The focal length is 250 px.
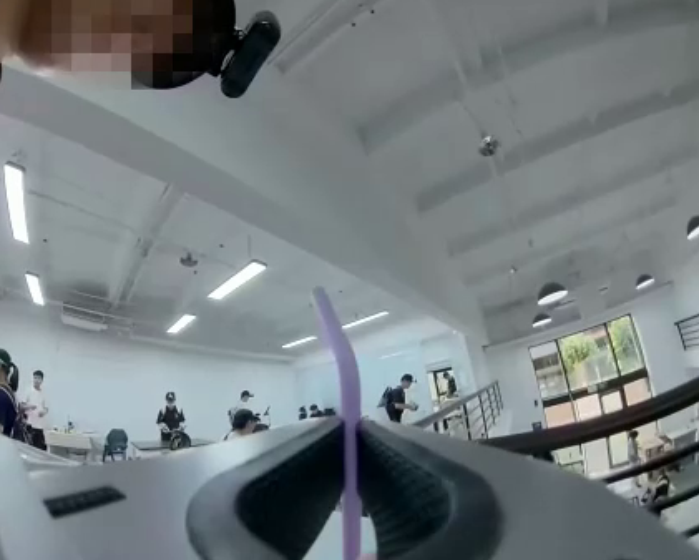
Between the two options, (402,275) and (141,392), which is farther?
(141,392)

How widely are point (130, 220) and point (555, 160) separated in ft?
18.422

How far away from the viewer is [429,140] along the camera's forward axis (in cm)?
250.5

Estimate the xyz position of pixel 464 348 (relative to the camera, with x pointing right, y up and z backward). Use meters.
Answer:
(2.486, -1.458, -5.004)

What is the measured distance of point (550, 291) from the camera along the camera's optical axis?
3.246 m

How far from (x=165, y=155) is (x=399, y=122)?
213.6cm

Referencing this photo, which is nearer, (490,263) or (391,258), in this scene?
(391,258)

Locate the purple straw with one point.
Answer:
[347,388]

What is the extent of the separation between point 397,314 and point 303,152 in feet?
16.219

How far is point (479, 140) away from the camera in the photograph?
2510mm

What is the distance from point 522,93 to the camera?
1950mm

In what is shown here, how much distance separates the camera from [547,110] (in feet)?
6.818

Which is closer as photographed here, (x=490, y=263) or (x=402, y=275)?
(x=402, y=275)

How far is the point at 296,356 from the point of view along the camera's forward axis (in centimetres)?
681.7

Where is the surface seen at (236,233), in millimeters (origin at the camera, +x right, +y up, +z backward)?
(-1601, 674, -3404)

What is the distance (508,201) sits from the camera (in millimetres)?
3424

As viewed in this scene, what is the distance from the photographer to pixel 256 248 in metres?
3.771

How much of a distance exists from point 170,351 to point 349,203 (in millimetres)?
5561
